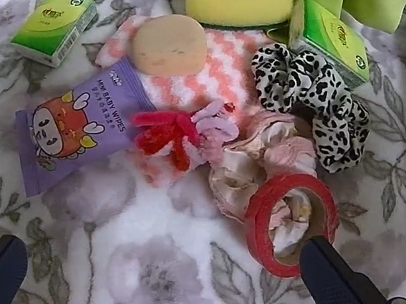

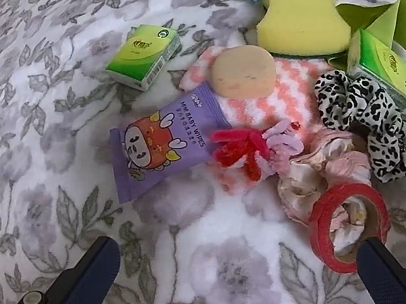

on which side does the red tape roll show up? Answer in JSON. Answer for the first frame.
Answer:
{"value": "right"}
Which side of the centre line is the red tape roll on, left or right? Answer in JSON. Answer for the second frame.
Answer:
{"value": "right"}
